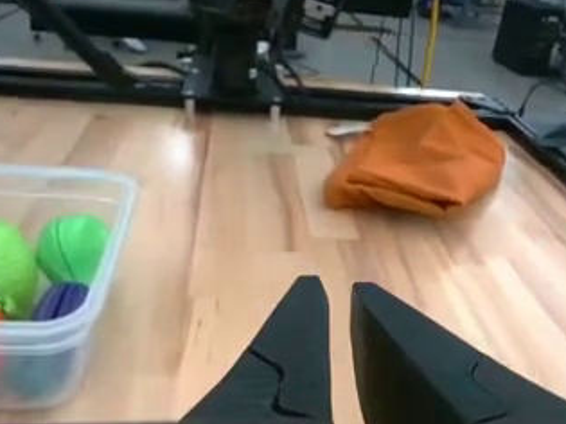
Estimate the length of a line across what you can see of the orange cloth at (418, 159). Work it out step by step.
Real size ≈ 17.6 cm
Edge pixels: (344, 159), (504, 159)
Size in pixels = 504 − 344 = 160 px
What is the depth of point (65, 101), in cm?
72.1
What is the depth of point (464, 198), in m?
0.501
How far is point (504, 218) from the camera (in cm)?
54.5
